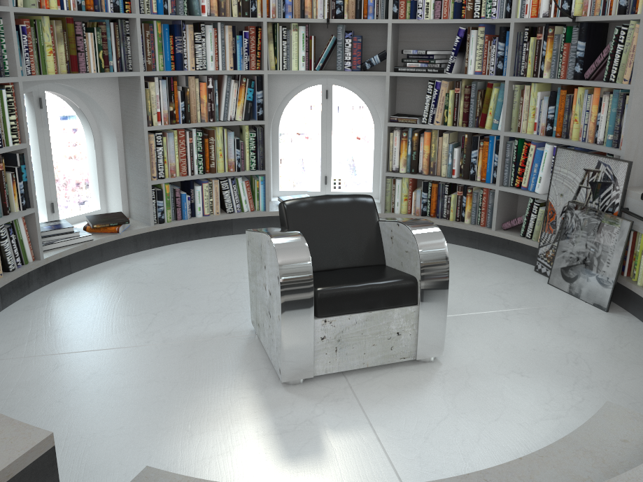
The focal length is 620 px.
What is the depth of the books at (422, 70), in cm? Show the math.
Endpoints: (393, 69), (444, 70)
Real size ≈ 39.1 cm
Size in the image = √((444 - 393)² + (70 - 69)²) = 51 px
Distance = focal length × real size / size in the image = 620 × 39.1 / 51 = 475.3 cm
